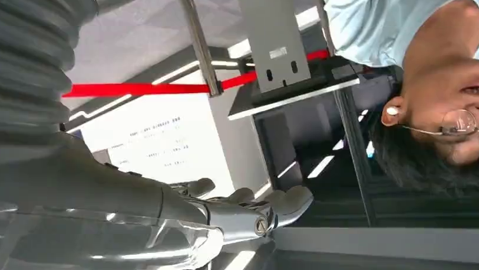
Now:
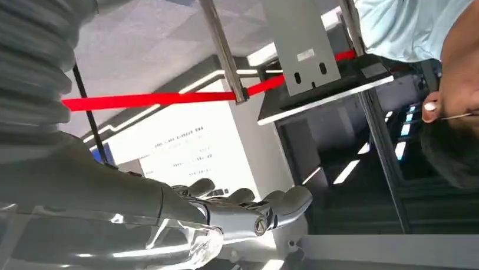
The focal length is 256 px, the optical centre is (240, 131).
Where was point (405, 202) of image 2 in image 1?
[372, 197]
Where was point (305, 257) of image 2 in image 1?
[276, 248]
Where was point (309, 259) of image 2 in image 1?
[280, 250]
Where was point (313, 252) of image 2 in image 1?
[283, 243]
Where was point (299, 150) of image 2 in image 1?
[275, 144]
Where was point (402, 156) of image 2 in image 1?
[372, 154]
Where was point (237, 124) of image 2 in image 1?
[214, 117]
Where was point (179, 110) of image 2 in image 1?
[156, 99]
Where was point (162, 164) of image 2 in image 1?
[137, 154]
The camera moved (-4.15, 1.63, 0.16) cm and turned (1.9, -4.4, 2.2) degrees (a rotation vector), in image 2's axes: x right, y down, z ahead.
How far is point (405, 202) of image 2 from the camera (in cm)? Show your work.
Same point in image 1: (372, 197)
Lens distortion: small
Corrected for the turn = (372, 197) rotated by (-1.9, 4.4, -2.2) degrees = (402, 204)
Parallax in x = 402 - 405 = -3 px, too small to triangulate
Depth: about 319.8 cm
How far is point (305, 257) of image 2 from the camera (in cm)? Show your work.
Same point in image 1: (276, 248)
Lens distortion: small
Corrected for the turn = (276, 248) rotated by (-1.9, 4.4, -2.2) degrees = (302, 258)
Parallax in x = 302 - 305 = -3 px, too small to triangulate
Depth: about 345.7 cm
